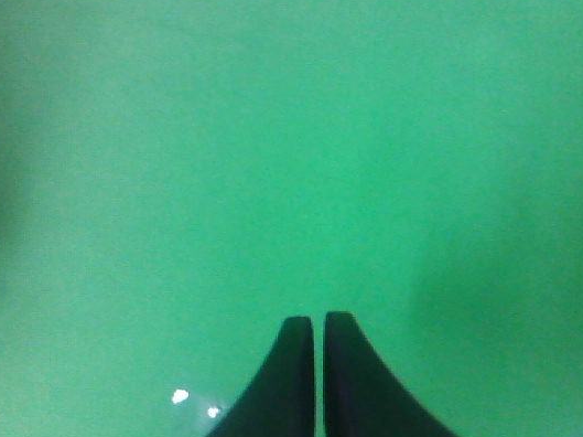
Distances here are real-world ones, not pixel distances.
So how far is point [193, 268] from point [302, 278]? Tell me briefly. Going straight from point [193, 268] to point [302, 278] covers 43 millimetres.
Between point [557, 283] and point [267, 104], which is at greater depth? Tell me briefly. For point [557, 283] versus point [267, 104], the deeper object is point [267, 104].
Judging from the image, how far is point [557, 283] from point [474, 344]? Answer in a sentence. Point [474, 344] lies at a distance from point [557, 283] of about 34 millimetres.
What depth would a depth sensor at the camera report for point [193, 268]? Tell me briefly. The distance between the lens and point [193, 268] is 212 millimetres.
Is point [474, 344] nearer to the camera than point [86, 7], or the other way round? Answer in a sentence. Between point [86, 7] and point [474, 344], the one more in the foreground is point [474, 344].
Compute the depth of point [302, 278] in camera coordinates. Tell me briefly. The distance between the lens and point [302, 278] is 204 millimetres.
